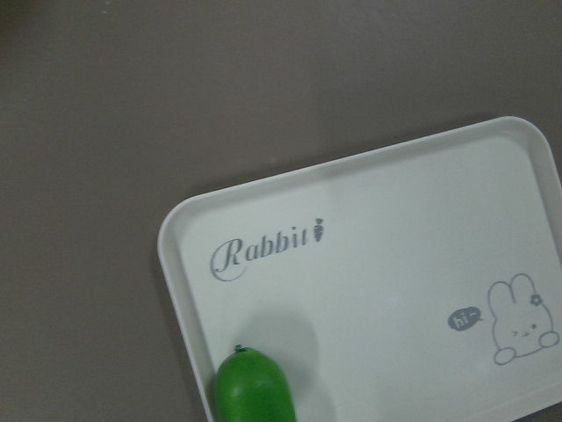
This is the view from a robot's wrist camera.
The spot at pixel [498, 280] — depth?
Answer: It's roughly 32.1 cm from the lens.
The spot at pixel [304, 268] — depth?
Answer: It's roughly 29.8 cm from the lens.
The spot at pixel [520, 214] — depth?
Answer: It's roughly 32.6 cm from the lens.
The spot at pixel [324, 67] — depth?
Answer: It's roughly 30.9 cm from the lens.
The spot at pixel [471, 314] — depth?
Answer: It's roughly 31.6 cm from the lens.
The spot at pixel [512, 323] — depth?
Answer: It's roughly 32.1 cm from the lens.
